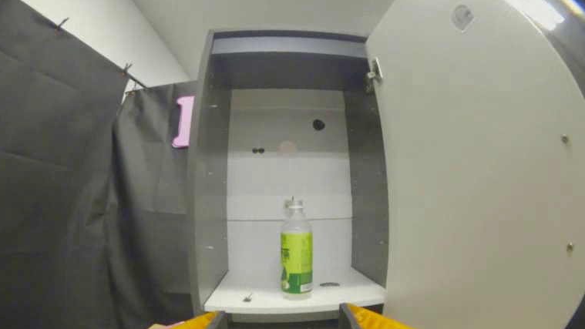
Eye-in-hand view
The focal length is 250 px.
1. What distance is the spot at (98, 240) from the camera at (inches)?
33.2 inches
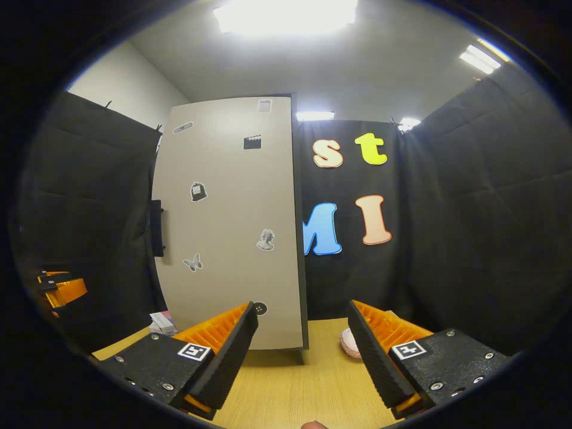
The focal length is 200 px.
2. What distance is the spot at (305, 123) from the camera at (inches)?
47.6 inches
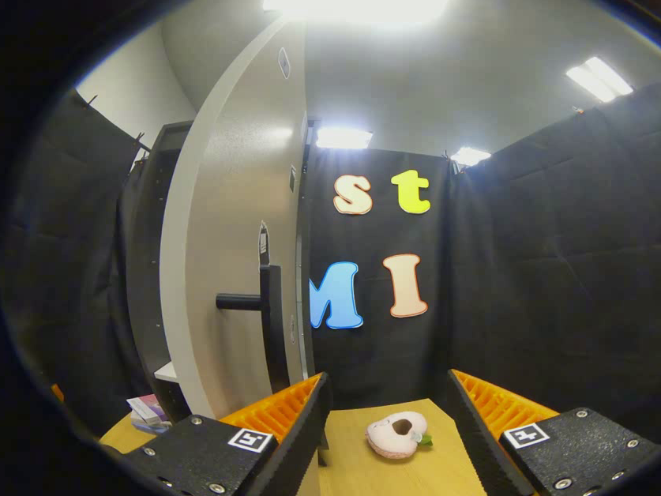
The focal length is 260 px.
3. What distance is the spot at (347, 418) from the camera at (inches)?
28.0 inches
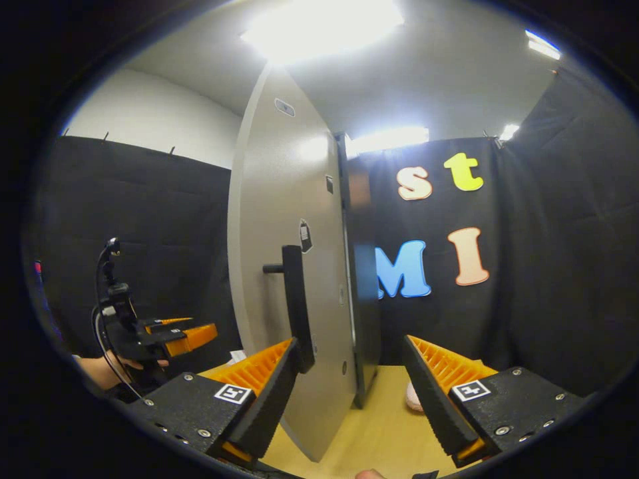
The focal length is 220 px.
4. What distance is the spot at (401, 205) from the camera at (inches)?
41.5 inches
